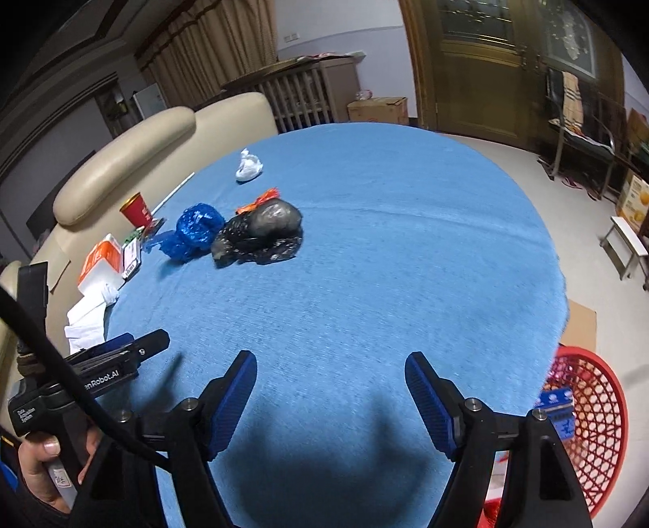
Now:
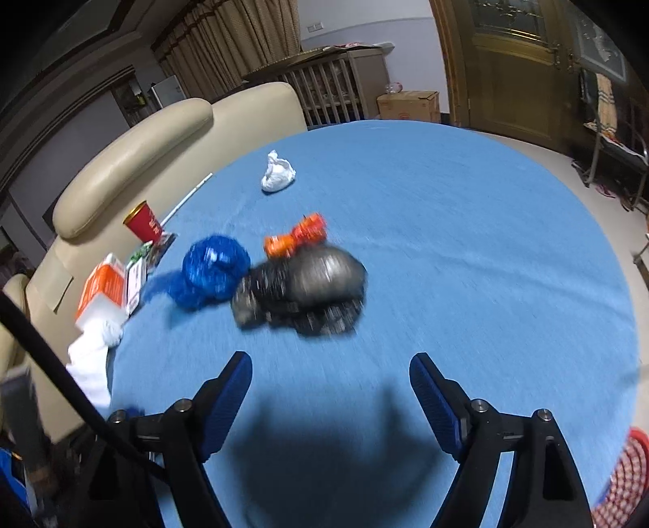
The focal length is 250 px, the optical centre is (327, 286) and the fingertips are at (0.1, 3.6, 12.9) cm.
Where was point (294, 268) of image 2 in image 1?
[253, 214]
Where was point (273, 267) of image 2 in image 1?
[240, 217]
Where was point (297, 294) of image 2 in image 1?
[255, 229]
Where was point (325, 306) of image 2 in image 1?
[275, 240]
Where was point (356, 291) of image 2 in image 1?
[295, 226]
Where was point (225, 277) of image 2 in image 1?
[207, 232]
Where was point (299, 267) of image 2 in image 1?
[257, 212]
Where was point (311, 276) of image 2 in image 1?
[264, 216]
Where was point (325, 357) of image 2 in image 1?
[273, 272]
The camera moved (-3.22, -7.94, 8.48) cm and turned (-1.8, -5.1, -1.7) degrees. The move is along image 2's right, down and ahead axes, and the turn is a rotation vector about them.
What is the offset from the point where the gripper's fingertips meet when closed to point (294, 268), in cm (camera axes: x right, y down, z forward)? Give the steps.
In image 1: (253, 214)
Lens distortion: too large to triangulate
Depth ≈ 18.4 cm
Right of the camera = (x − centre x) × depth ÷ focal length = (294 − 327) × 18.4 ÷ 250 = -2.4 cm
Down from the camera = (y − centre y) × depth ÷ focal length = (268 − 286) × 18.4 ÷ 250 = -1.3 cm
From the fingertips = (right, down, depth) − fingertips = (-2.4, -1.3, 18.4) − (0.1, 3.6, 12.9) = (-2.5, -4.9, 5.5) cm
Is that point where the fingertips would close? no
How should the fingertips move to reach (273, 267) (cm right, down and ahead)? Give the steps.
In image 1: (240, 217)
Lens distortion: too large to triangulate
Depth ≈ 19.9 cm
Right of the camera = (x − centre x) × depth ÷ focal length = (273 − 327) × 19.9 ÷ 250 = -4.3 cm
Down from the camera = (y − centre y) × depth ÷ focal length = (267 − 286) × 19.9 ÷ 250 = -1.5 cm
From the fingertips = (right, down, depth) − fingertips = (-4.3, -1.5, 19.9) − (0.1, 3.6, 12.9) = (-4.4, -5.1, 7.0) cm
Is that point where the fingertips would close? no
